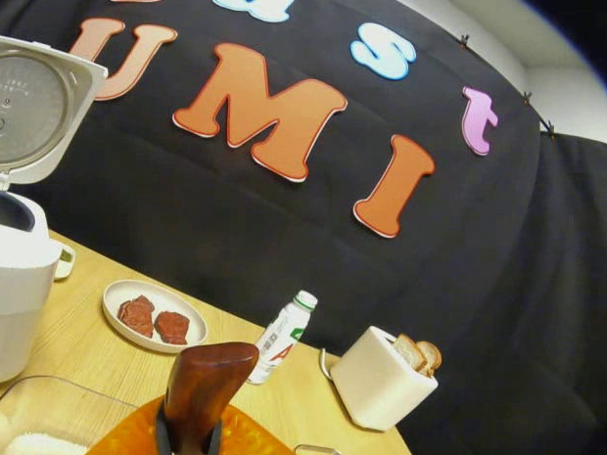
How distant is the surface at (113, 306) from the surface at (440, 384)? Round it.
approximately 39 inches
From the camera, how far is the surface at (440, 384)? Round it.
approximately 34 inches
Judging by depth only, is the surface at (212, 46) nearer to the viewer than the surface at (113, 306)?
no
